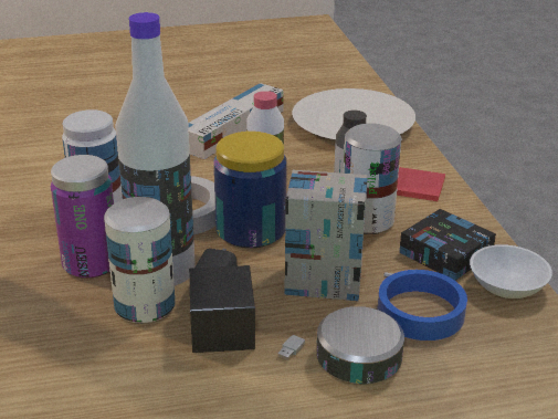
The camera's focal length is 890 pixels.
Looking at the block at [222, 308] and the can at [381, 168], the one further back is the can.
The actual distance between the bowl at [511, 271] and the can at [381, 168] is close to 18.6 centimetres.
Comparing the tile at [420, 184] and the bowl at [511, 271], the more distant object is the tile.
The camera depth at the point at [543, 218] is 264.6 centimetres.
Comparing how far the point at [181, 156] and the point at [435, 213] are from the camera, the nearer is the point at [181, 156].
distance from the block at [222, 308] to the tile at [420, 184] is roughly 41.1 centimetres
From the lens, the point at [462, 174] is about 287.1 centimetres away.
The distance between the lens and the point at [371, 297] is 98.2 centimetres.
